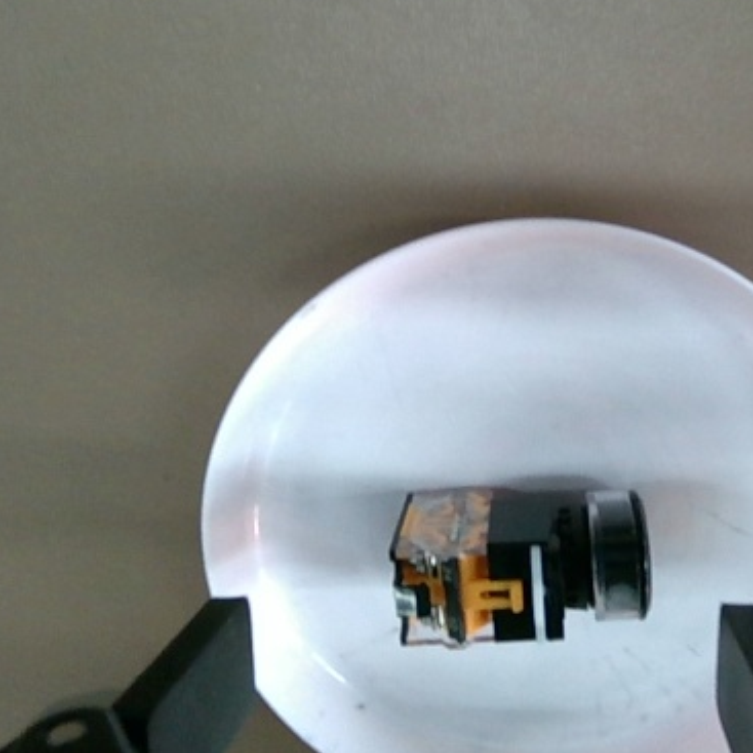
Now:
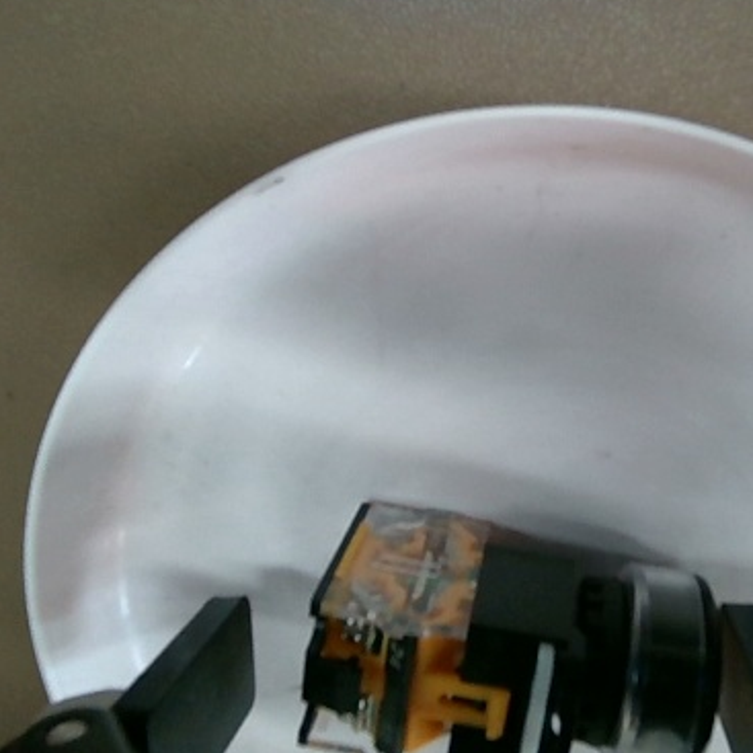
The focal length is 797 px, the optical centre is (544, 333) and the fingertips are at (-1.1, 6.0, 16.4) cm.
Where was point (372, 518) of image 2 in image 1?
[416, 501]
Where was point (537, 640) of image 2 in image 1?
[529, 544]
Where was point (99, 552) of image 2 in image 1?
[247, 560]
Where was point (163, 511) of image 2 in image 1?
[280, 526]
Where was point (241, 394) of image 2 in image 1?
[315, 442]
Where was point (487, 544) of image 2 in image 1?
[492, 501]
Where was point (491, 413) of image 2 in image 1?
[476, 415]
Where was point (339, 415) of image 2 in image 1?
[380, 439]
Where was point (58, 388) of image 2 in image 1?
[203, 471]
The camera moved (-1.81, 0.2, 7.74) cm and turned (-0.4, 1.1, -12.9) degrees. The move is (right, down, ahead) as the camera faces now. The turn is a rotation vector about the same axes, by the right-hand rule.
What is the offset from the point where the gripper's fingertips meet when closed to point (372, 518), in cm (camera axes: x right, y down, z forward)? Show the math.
Same point in image 1: (416, 501)
Lens distortion: small
With the camera's turn undone = (416, 501) rotated by (0.4, -1.1, 12.9) degrees = (367, 461)
Parallax in y = 461 − 518 = -57 px
Pixels from centre = 461 − 333 = 128 px
Depth = (focal length × move down − pixels from centre × move ahead) / parallax = (797 × 0.2 − 128 × 7.74) / (-57) = (159.4 − 990.72) / (-57) = -831.32 / (-57) = 14.6 cm
Right of the camera = (x − centre x) × depth / focal length = (372 − 544) × 14.6 / 797 = -3.2 cm
Down from the camera = (y − centre y) × depth / focal length = (518 − 333) × 14.6 / 797 = 3.4 cm
Offset = (right, down, depth) − fingertips = (-3.2, 3.4, 14.6) − (-1.1, 6.0, 16.4) = (-2.1, -2.6, -1.8) cm
Between the fingers? no
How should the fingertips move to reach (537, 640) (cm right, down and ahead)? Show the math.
Same point in image 1: (529, 544)
Lens distortion: small
With the camera's turn undone = (529, 544) rotated by (0.4, -1.1, 12.9) degrees = (468, 528)
Parallax in y = 528 − 640 = -112 px
Pixels from centre = 528 − 333 = 195 px
Depth = (focal length × move down − pixels from centre × move ahead) / parallax = (797 × 0.2 − 195 × 7.74) / (-112) = (159.4 − 1509.3) / (-112) = -1349.9 / (-112) = 12.1 cm
Right of the camera = (x − centre x) × depth / focal length = (537 − 544) × 12.1 / 797 = -0.1 cm
Down from the camera = (y − centre y) × depth / focal length = (640 − 333) × 12.1 / 797 = 4.7 cm
Offset = (right, down, depth) − fingertips = (-0.1, 4.7, 12.1) − (-1.1, 6.0, 16.4) = (1.0, -1.3, -4.3) cm
Between the fingers? maybe
